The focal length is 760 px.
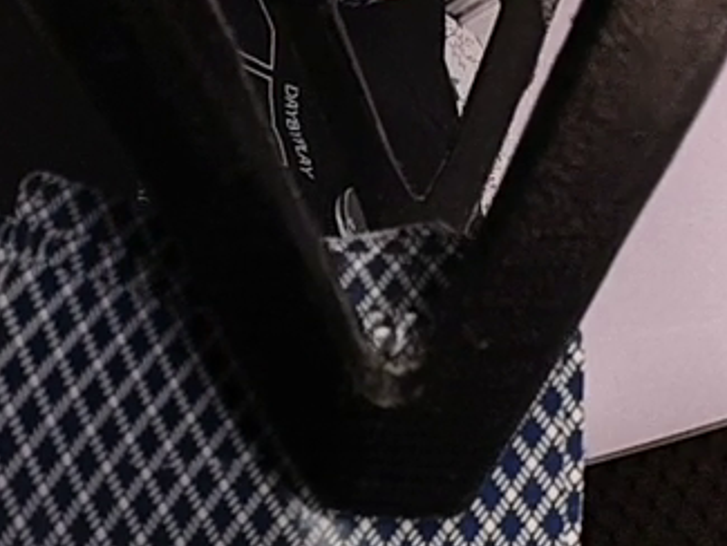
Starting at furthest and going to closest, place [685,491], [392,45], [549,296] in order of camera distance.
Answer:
[392,45]
[685,491]
[549,296]

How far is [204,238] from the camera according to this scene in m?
0.06

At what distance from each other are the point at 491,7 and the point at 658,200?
0.31 metres

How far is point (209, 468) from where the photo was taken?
0.07 meters

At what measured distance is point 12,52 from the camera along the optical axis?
340mm

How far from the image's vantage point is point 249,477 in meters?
0.07

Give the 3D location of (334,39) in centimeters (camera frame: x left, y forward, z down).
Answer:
(0.5, 14.5, -4.6)

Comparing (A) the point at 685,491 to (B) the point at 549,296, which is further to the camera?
(A) the point at 685,491

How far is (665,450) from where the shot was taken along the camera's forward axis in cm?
49.1

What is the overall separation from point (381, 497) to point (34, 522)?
0.03 m

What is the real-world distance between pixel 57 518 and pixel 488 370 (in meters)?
0.04

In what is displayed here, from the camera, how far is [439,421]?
0.216ft

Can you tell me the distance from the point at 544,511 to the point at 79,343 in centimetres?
4.7

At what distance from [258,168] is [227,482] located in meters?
0.03

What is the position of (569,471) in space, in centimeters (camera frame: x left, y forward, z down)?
(-2.1, 7.2, 1.9)

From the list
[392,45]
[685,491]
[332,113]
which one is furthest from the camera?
[392,45]

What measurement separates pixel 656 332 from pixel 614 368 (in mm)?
52

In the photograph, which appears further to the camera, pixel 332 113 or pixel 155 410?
pixel 332 113

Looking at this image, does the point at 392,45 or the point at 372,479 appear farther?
the point at 392,45

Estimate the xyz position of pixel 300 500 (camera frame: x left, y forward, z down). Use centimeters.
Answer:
(0.6, 6.9, 2.1)

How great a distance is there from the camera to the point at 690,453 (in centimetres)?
47.8

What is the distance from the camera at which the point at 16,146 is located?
1.062 ft

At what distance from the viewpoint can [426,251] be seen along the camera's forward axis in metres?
0.07
